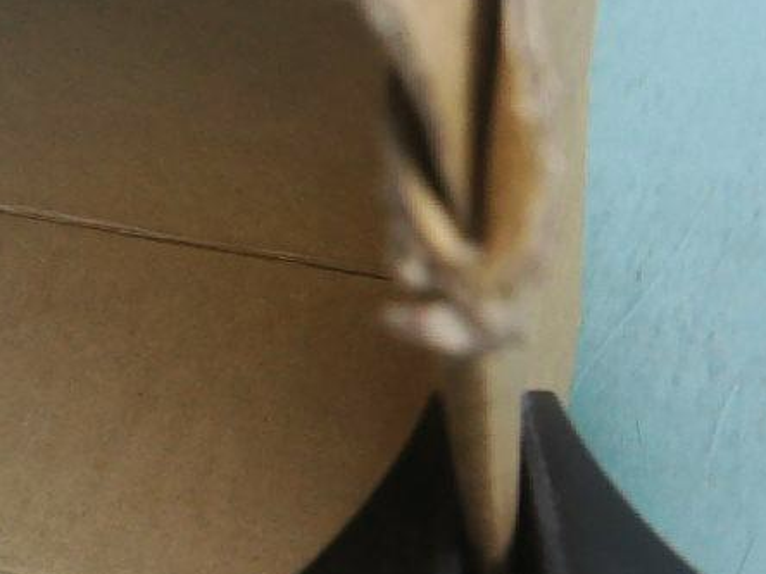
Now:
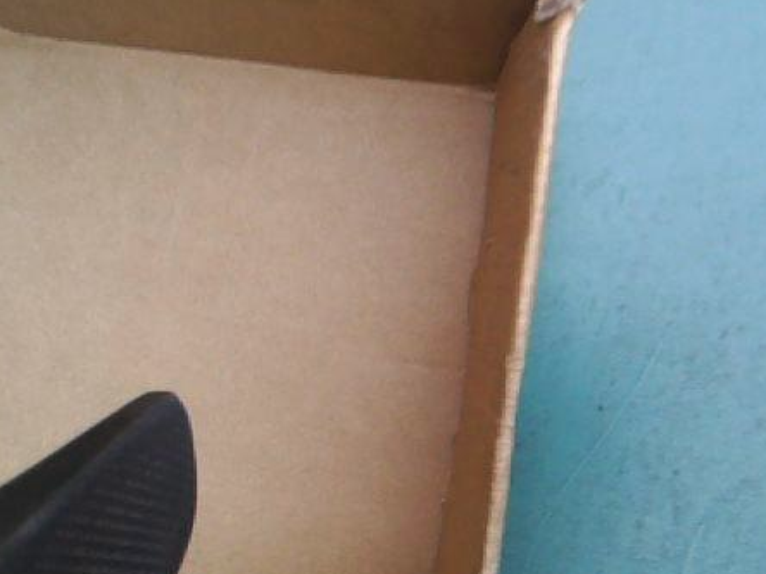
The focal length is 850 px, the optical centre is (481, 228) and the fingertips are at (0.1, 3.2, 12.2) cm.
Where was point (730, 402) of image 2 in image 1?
[763, 274]
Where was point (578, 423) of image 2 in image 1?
[617, 288]
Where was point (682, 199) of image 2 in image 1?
[717, 98]
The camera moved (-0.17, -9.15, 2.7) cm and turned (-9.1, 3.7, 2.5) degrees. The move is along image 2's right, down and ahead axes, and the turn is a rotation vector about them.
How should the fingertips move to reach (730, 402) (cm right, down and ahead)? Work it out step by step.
In image 1: (763, 274)
Lens distortion: small
With the camera's turn undone = (763, 274) rotated by (9.1, -3.7, -2.5) degrees = (703, 128)
Shift in y = 128 − 402 = -274 px
Pixels from centre = 128 − 228 = -100 px
Depth = (focal length × move down − pixels from centre × move ahead) ÷ shift = (850 × (-9.15) − (-100) × 2.7) ÷ (-274) = (-7777.5 − (-270)) ÷ (-274) = -7507.5 ÷ (-274) = 27.4 cm
Right of the camera = (x − centre x) × depth ÷ focal length = (730 − 481) × 27.4 ÷ 850 = 8.0 cm
Down from the camera = (y − centre y) × depth ÷ focal length = (402 − 228) × 27.4 ÷ 850 = 5.6 cm
Offset = (right, down, depth) − fingertips = (8.0, 5.6, 27.4) − (0.1, 3.2, 12.2) = (7.9, 2.4, 15.2) cm
Between the fingers? no
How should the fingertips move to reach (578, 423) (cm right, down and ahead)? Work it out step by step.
In image 1: (617, 288)
Lens distortion: small
With the camera's turn undone = (617, 288) rotated by (9.1, -3.7, -2.5) degrees = (561, 148)
Shift in y = 148 − 423 = -275 px
Pixels from centre = 148 − 228 = -80 px
Depth = (focal length × move down − pixels from centre × move ahead) ÷ shift = (850 × (-9.15) − (-80) × 2.7) ÷ (-275) = (-7777.5 − (-216)) ÷ (-275) = -7561.5 ÷ (-275) = 27.5 cm
Right of the camera = (x − centre x) × depth ÷ focal length = (578 − 481) × 27.5 ÷ 850 = 3.1 cm
Down from the camera = (y − centre y) × depth ÷ focal length = (423 − 228) × 27.5 ÷ 850 = 6.3 cm
Offset = (right, down, depth) − fingertips = (3.1, 6.3, 27.5) − (0.1, 3.2, 12.2) = (3.0, 3.1, 15.3) cm
Between the fingers? no
